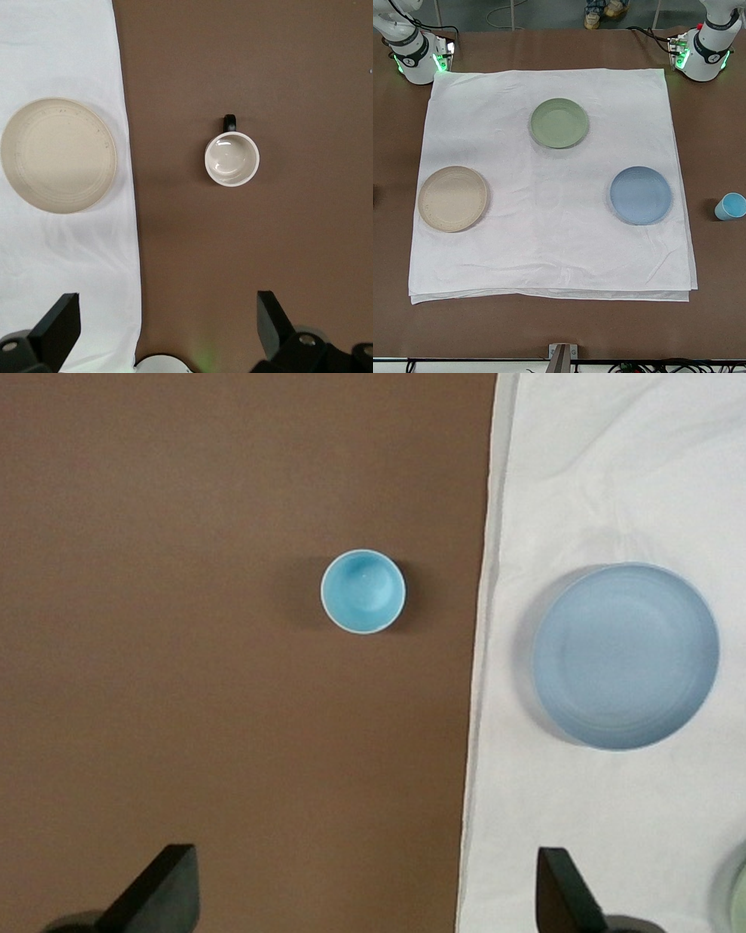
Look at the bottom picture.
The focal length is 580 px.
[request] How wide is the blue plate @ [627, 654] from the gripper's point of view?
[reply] 7.9 inches
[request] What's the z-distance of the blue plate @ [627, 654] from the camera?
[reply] 24.0 inches
